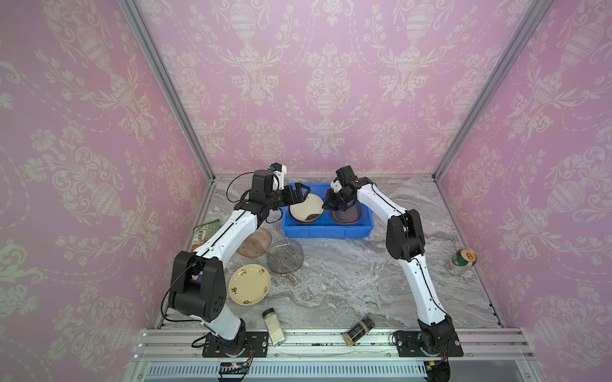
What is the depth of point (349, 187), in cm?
82.6
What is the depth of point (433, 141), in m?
1.112
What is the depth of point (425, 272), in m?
0.666
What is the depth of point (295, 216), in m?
1.027
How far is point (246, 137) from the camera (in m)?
1.093
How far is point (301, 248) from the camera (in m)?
0.967
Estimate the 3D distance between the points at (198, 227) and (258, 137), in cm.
48.0
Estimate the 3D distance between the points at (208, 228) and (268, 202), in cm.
44.5
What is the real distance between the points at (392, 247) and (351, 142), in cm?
59.4
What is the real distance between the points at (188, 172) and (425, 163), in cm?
114.8
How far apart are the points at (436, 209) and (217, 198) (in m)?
1.039
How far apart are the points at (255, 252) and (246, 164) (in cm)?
48.4
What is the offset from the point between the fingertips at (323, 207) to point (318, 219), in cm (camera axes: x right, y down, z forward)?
-2.0, 5.1, -1.9
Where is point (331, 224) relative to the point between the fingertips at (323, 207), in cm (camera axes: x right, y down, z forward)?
3.9, 7.4, -0.8
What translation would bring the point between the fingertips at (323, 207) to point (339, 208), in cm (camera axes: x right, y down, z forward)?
6.3, 0.3, -10.4
